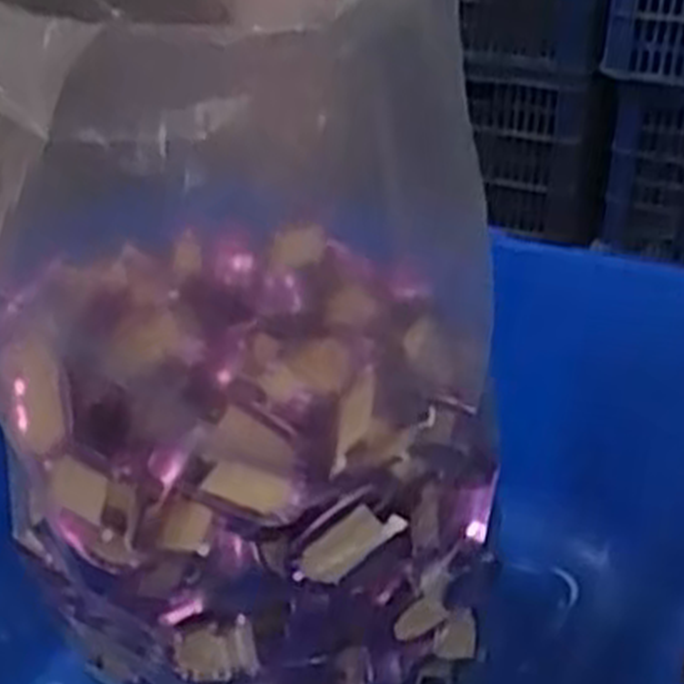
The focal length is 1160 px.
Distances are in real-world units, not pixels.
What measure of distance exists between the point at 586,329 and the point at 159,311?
32.4cm

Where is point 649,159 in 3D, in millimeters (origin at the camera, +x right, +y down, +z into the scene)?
(494, -292, 1971)

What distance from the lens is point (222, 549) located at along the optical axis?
51.8cm

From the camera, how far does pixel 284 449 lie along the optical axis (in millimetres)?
536

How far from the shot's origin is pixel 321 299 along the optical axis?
64.2cm

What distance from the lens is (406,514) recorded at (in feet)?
1.757

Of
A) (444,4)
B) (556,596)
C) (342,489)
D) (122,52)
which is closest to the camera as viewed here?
(122,52)

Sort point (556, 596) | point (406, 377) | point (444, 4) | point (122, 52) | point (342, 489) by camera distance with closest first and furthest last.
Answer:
point (122, 52)
point (444, 4)
point (342, 489)
point (406, 377)
point (556, 596)

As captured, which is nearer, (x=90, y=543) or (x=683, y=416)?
(x=90, y=543)

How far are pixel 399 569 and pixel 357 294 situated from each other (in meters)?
0.161

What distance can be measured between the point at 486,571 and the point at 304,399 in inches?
5.78

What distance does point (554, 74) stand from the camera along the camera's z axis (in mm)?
1934

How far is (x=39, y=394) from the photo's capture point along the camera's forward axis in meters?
0.572

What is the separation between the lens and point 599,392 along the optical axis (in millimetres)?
820

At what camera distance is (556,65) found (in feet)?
6.380

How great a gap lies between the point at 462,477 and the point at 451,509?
0.018 metres

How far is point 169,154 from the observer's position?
395 millimetres

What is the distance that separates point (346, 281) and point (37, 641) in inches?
11.85

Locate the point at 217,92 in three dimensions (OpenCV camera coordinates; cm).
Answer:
(-4.0, -8.0, 37.8)

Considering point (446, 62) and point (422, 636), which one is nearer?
point (446, 62)

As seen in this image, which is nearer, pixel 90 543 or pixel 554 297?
pixel 90 543

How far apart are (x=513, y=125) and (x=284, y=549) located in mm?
1639

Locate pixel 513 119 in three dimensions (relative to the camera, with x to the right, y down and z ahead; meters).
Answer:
(0.286, -0.374, 2.041)
